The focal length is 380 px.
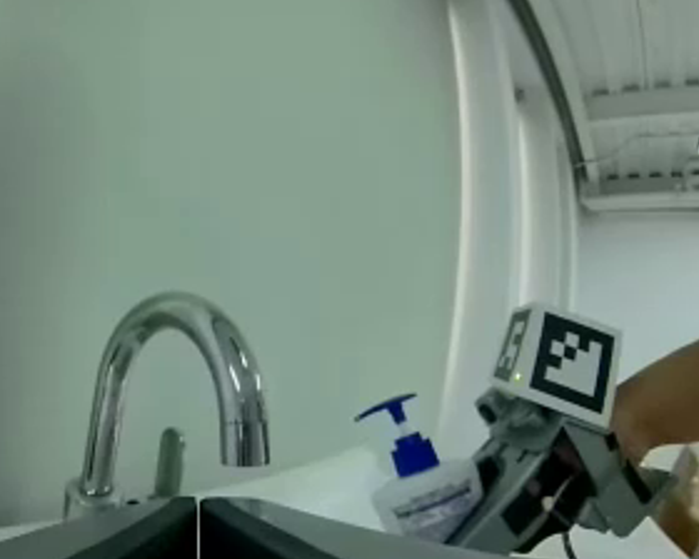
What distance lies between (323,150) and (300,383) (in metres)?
0.457

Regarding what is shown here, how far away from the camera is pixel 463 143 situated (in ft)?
4.862

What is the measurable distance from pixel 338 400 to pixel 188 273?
45.4cm

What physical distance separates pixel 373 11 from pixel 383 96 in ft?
0.889

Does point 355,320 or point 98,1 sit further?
point 355,320

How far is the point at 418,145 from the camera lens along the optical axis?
1139 mm

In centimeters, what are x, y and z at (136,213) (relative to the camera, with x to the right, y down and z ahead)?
(-26.6, -9.3, 43.1)

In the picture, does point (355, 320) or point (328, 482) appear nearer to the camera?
point (328, 482)

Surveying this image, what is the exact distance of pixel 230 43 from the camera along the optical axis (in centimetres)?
57.7

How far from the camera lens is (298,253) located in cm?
69.4

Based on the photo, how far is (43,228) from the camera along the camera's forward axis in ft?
1.081

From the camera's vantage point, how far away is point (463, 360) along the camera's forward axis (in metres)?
1.369

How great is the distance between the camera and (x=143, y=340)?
0.201 metres

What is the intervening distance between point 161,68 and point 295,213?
0.335 m

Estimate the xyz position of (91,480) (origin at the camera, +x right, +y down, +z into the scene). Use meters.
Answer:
(-0.171, 0.146, 0.200)

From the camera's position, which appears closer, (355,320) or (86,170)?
(86,170)

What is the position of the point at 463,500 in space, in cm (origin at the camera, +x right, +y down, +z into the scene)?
(8.6, 14.4, 24.7)

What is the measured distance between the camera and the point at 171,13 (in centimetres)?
48.1

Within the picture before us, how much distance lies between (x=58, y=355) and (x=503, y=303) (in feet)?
4.356

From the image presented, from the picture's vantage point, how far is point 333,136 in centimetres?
79.6

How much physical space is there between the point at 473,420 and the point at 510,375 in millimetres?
1171

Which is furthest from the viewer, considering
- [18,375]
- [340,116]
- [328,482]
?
[340,116]

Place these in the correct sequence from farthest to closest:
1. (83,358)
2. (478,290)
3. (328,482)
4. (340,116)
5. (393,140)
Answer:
(478,290) > (393,140) > (340,116) > (328,482) > (83,358)
